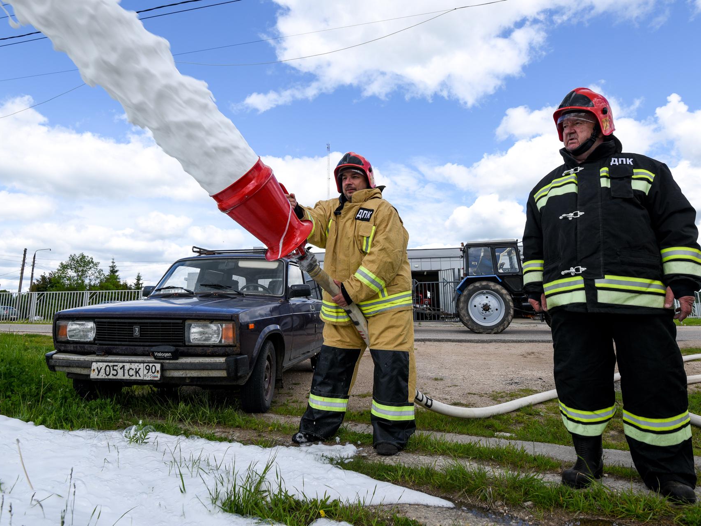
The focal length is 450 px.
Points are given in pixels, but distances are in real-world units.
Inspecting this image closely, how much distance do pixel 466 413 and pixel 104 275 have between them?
59579mm

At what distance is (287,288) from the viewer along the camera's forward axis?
4.91 meters

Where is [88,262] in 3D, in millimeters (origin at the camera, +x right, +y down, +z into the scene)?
(-31021, -71, 52781)

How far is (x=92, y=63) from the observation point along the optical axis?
1.32 metres

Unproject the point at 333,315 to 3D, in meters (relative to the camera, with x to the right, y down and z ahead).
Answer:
(-0.12, 0.37, 3.19)

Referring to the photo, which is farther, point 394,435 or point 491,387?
point 491,387

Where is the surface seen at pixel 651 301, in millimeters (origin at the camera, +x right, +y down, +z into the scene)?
(1479, 191, 2269)

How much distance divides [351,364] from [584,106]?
2178 millimetres

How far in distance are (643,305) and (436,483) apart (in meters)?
1.36

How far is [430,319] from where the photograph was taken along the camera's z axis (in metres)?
17.6

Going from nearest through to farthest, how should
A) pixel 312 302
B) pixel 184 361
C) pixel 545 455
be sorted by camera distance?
pixel 545 455, pixel 184 361, pixel 312 302

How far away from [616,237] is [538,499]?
1349 mm

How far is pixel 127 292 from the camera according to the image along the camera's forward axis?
60.7 ft

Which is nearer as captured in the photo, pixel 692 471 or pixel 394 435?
pixel 692 471

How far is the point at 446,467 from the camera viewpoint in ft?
7.83

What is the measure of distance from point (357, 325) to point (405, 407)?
0.62m

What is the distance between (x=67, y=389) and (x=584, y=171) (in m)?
4.29

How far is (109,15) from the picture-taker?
1272mm

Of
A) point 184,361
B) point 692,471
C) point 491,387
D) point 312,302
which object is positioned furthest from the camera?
point 312,302

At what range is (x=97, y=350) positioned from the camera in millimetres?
3568

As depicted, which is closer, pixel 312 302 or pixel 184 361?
pixel 184 361

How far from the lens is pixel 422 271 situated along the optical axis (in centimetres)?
2479

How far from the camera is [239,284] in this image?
4817 mm
